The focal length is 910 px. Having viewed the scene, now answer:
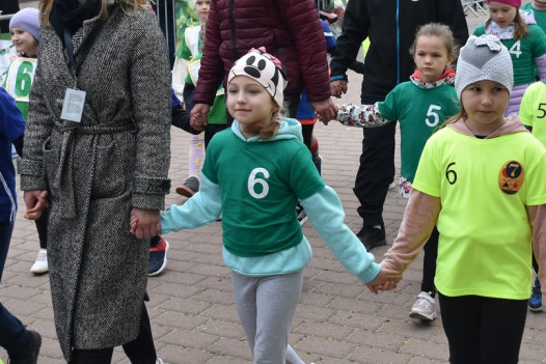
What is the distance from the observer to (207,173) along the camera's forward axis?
152 inches

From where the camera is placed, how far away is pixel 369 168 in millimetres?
6358

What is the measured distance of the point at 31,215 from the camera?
382cm

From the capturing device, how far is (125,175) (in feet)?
12.2

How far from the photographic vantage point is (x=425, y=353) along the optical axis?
4.85 metres

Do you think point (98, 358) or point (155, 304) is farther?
point (155, 304)

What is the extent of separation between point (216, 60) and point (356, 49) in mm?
1186

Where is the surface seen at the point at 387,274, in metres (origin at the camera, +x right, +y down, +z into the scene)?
(0.46, 0.37, 3.68)

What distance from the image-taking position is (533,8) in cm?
665

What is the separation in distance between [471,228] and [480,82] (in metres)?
0.58

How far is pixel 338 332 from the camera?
202 inches

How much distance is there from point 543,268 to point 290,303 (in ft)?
3.32

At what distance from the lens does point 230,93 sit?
369 cm

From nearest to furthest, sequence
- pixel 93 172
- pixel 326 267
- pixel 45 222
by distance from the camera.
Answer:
pixel 93 172
pixel 45 222
pixel 326 267

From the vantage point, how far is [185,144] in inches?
401

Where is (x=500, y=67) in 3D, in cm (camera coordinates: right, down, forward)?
(90, -45, 356)

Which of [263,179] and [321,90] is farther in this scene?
[321,90]

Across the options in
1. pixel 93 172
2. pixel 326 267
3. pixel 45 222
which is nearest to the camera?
pixel 93 172

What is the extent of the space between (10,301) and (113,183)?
7.82 feet

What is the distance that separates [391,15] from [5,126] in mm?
2866

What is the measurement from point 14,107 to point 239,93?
133 cm

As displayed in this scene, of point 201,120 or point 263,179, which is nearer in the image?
point 263,179

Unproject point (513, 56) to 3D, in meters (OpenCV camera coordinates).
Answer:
(1.59, -0.83, 5.96)
